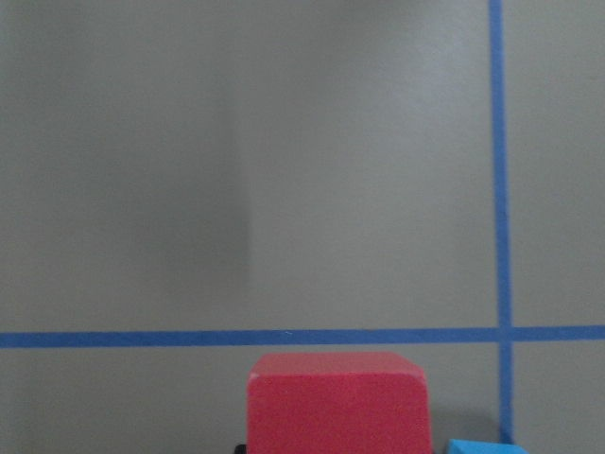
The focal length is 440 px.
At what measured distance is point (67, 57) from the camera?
0.303 m

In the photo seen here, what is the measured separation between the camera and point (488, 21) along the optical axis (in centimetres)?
32.1

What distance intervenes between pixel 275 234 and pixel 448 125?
0.144 meters

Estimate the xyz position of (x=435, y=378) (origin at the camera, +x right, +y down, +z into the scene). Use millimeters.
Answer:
(90, 102, 298)

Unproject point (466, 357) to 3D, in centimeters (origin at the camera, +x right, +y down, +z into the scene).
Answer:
(11.2, 8.8, 29.9)

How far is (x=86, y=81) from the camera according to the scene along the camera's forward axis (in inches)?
11.91

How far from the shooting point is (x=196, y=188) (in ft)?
0.982

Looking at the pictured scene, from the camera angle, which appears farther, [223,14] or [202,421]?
[223,14]

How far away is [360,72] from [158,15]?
0.148 metres

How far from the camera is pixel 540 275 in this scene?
30.6cm

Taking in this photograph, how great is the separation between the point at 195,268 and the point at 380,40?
0.206 metres

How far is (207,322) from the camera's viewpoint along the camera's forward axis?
293 millimetres

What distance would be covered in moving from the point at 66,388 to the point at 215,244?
0.133m

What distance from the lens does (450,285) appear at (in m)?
0.302

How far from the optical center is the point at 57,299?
0.948 ft

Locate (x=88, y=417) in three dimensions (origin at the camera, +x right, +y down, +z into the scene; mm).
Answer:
(-139, 123, 284)

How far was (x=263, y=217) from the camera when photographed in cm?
30.0

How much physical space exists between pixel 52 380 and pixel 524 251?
1.080 feet

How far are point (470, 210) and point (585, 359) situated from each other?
130 millimetres
